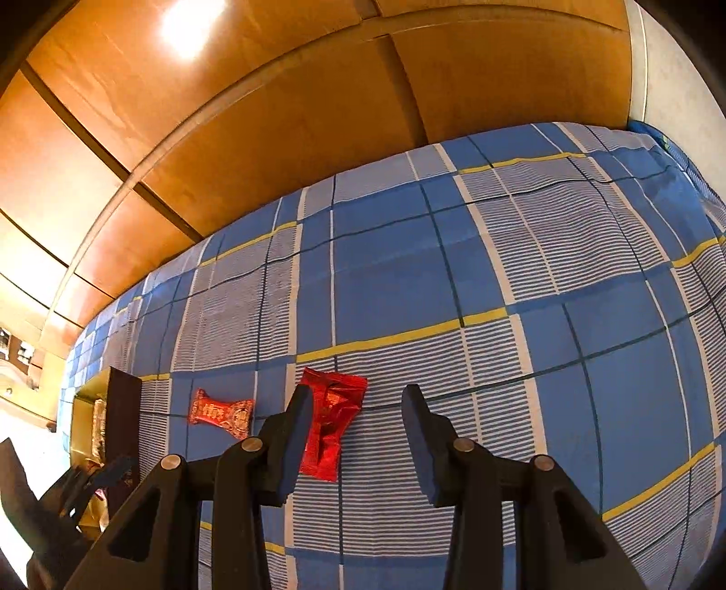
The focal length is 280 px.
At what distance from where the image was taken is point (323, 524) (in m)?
0.15

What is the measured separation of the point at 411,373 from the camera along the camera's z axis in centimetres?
18.1

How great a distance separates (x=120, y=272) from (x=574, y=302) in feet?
2.44

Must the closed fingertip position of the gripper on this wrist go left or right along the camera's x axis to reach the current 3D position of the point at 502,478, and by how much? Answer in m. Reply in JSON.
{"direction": "right", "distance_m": 0.041}

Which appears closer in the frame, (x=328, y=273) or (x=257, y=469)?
(x=257, y=469)

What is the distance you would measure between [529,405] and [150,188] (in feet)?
1.69

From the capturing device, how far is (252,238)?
1.043ft

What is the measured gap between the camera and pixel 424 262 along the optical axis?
0.700 ft

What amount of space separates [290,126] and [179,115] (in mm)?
147

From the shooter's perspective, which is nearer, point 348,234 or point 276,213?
point 348,234

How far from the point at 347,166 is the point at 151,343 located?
367 millimetres

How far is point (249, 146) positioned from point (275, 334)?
244mm

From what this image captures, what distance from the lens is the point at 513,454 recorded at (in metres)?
0.13

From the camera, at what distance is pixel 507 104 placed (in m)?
0.23

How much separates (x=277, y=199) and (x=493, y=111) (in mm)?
309

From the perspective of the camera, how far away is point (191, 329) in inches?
11.50

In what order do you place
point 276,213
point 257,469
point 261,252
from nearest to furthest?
point 257,469, point 261,252, point 276,213

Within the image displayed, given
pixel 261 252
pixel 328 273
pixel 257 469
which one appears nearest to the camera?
pixel 257 469

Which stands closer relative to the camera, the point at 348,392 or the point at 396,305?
the point at 348,392

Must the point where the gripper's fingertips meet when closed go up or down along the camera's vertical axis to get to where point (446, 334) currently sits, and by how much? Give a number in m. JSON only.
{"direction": "up", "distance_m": 0.025}

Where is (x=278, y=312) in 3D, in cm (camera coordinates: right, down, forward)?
(-7.1, -0.4, 24.9)

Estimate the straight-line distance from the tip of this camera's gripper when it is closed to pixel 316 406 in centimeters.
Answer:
5.9

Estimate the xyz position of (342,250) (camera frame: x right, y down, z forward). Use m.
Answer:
(-0.013, -0.061, 0.250)

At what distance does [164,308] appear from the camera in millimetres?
339

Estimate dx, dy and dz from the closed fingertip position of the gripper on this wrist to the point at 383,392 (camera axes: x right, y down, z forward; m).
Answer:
(0.017, 0.015, 0.054)

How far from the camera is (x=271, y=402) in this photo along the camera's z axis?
0.21 m

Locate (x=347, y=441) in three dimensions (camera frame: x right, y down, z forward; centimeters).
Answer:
(-0.6, 8.4, 17.6)
